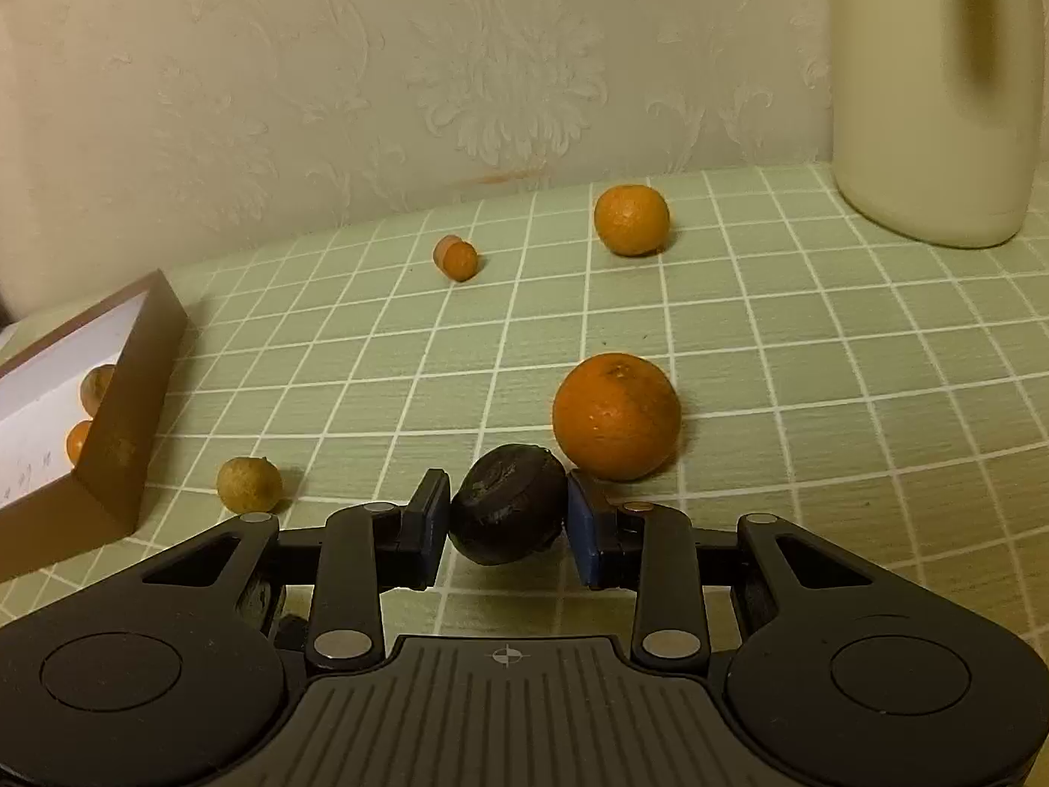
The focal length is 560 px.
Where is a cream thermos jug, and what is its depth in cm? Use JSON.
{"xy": [939, 85], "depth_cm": 17.9}
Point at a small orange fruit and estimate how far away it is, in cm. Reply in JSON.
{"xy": [618, 413], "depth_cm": 16.7}
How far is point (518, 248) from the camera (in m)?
0.32
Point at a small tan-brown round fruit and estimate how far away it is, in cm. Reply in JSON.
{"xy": [247, 484], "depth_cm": 19.6}
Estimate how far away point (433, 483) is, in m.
0.13
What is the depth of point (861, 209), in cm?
26.3
